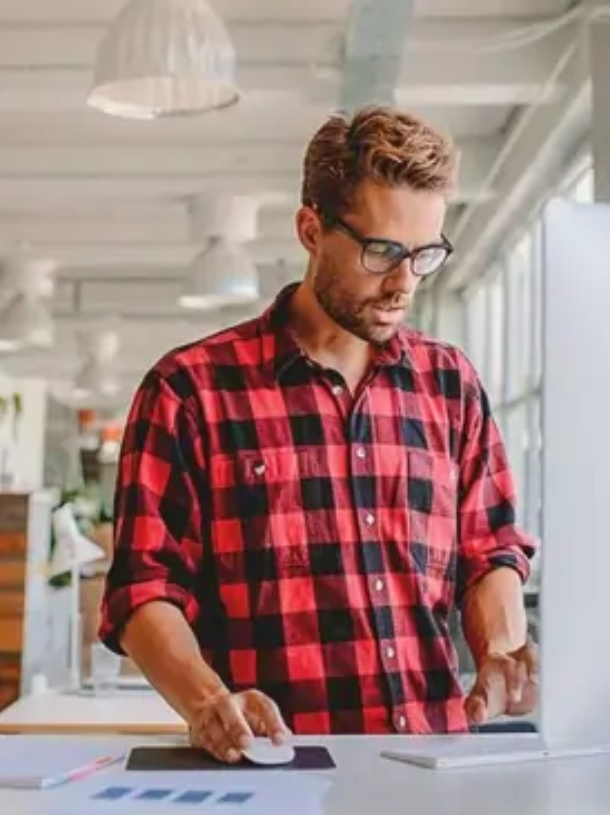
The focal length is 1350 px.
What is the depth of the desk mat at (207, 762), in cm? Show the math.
Edge pixels: (126, 758), (332, 757)
Physical size ≈ 20.5 cm
Size in pixels = √((332 - 126)² + (758 - 757)²) = 206 px
Distance from the camera = focal length · physical size / size in pixels = 1350 · 20.5 / 206 = 134.3 cm
